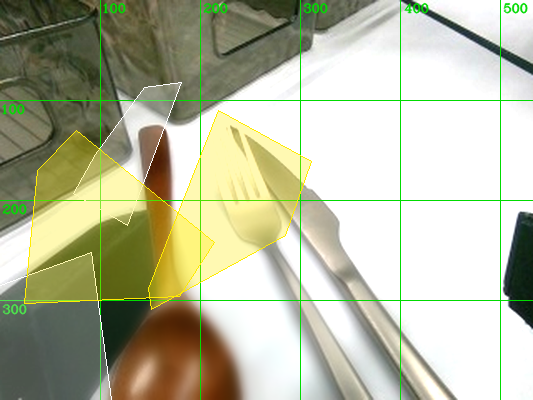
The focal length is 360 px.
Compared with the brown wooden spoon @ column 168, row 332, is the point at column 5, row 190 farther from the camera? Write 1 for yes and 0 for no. 1
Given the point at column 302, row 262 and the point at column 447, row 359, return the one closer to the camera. the point at column 447, row 359
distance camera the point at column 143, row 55 0.206 meters
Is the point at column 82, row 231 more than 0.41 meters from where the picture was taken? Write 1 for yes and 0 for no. 0
